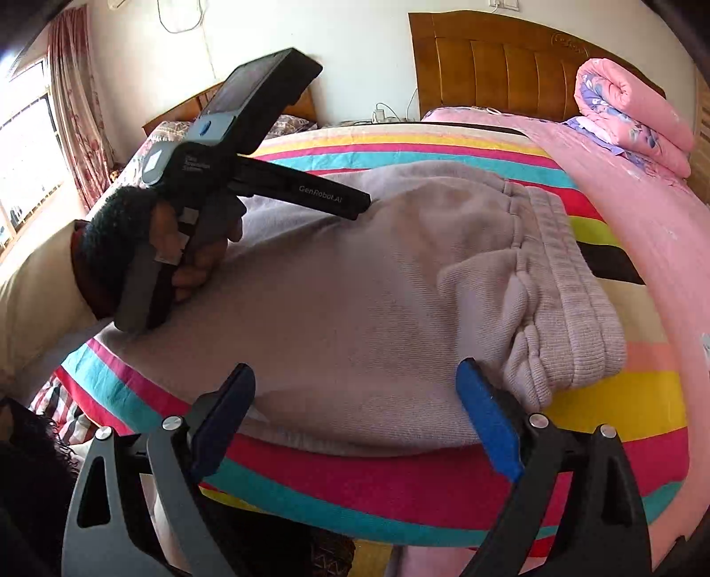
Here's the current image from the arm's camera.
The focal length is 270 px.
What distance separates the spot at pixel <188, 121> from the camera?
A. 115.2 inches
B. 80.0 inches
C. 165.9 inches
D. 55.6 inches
D

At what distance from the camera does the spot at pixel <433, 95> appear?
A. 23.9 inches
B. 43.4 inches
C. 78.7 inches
B

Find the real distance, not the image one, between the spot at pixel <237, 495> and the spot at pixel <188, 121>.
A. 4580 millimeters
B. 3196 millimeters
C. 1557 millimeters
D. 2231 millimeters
D

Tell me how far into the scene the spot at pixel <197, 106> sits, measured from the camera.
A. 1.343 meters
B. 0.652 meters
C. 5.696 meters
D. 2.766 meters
A

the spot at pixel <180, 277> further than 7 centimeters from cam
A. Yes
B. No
A

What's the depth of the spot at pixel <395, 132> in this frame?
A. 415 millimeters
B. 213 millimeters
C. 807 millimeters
A

